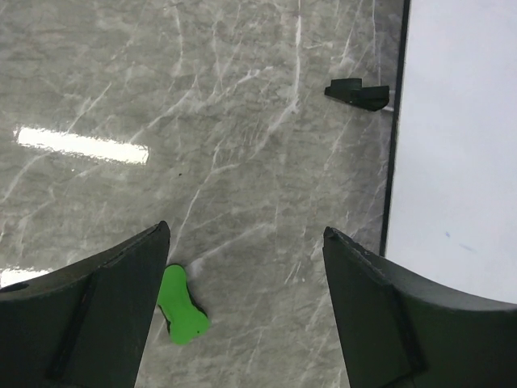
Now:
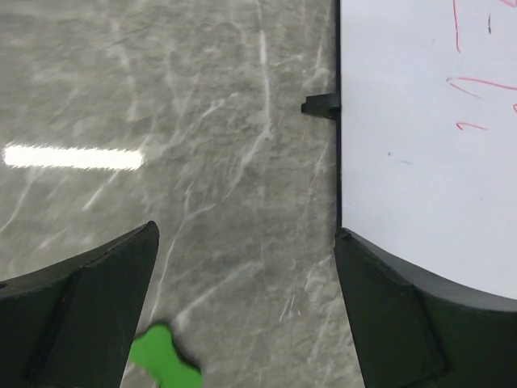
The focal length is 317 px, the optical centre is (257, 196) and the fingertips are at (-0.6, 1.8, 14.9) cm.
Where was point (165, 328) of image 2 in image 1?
[181, 270]
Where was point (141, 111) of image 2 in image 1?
[186, 69]
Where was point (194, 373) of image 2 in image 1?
[202, 316]
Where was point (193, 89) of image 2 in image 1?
[233, 56]
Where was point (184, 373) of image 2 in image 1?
[193, 315]
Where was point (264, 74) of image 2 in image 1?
[297, 55]
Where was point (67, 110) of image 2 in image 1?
[121, 56]
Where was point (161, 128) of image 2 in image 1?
[200, 87]
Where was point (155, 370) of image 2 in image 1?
[168, 308]
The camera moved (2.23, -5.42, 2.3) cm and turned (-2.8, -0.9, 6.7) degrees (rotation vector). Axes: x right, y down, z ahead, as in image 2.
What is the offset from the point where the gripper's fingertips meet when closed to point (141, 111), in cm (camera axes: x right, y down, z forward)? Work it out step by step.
Same point in image 1: (186, 69)
Lens distortion: small
With the camera's turn undone = (186, 69) rotated by (2.8, 0.9, -6.7) degrees = (174, 60)
Parallax in y = 60 - 111 = -51 px
Pixels from centre = 60 - 196 = -136 px
Depth = (focal length * move down - pixels from centre * move ahead) / parallax = (317 * (-5.42) - (-136) * 2.3) / (-51) = (-1718.14 - (-312.8)) / (-51) = -1405.34 / (-51) = 27.6 cm
Right of the camera = (x - centre x) * depth / focal length = (141 - 257) * 27.6 / 317 = -10.1 cm
Down from the camera = (y - centre y) * depth / focal length = (111 - 196) * 27.6 / 317 = -7.4 cm
From the fingertips = (right, down, depth) - fingertips = (-10.1, -7.4, 27.6) - (-0.6, 1.8, 14.9) = (-9.5, -9.2, 12.7) cm
Between the fingers? no
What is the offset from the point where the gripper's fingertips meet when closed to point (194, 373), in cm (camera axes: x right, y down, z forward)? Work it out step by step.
Same point in image 1: (202, 316)
Lens distortion: small
With the camera's turn undone = (202, 316) rotated by (2.8, 0.9, -6.7) degrees = (221, 304)
Parallax in y = 304 - 373 = -69 px
Pixels from centre = 304 - 196 = 108 px
Depth = (focal length * move down - pixels from centre * move ahead) / parallax = (317 * (-5.42) - 108 * 2.3) / (-69) = (-1718.14 - 248.4) / (-69) = -1966.54 / (-69) = 28.5 cm
Right of the camera ~ -5.8 cm
Down from the camera ~ 16.0 cm
From the fingertips = (right, down, depth) - fingertips = (-5.8, 16.0, 28.5) - (-0.6, 1.8, 14.9) = (-5.2, 14.2, 13.6) cm
Between the fingers? no
